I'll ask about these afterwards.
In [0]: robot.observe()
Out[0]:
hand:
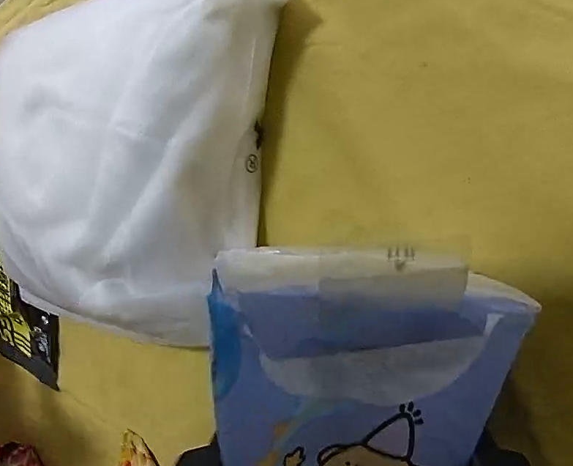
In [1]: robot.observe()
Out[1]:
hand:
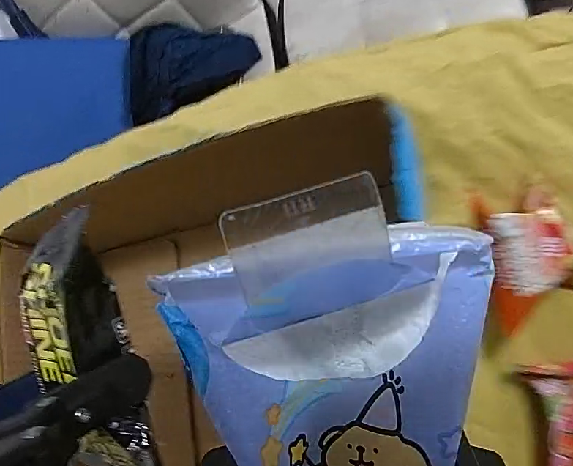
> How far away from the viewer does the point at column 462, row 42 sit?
Around 304 millimetres
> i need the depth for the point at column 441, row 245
Around 80 millimetres
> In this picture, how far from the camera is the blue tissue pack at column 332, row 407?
Around 81 millimetres
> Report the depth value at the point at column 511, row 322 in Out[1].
Around 218 millimetres
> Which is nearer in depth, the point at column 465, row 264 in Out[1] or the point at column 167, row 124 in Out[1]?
The point at column 465, row 264 in Out[1]
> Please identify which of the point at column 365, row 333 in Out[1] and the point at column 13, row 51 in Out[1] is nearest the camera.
The point at column 365, row 333 in Out[1]
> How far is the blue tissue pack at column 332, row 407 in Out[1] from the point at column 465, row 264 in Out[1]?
Around 37 millimetres
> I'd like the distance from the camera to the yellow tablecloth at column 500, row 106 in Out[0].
Around 97 millimetres
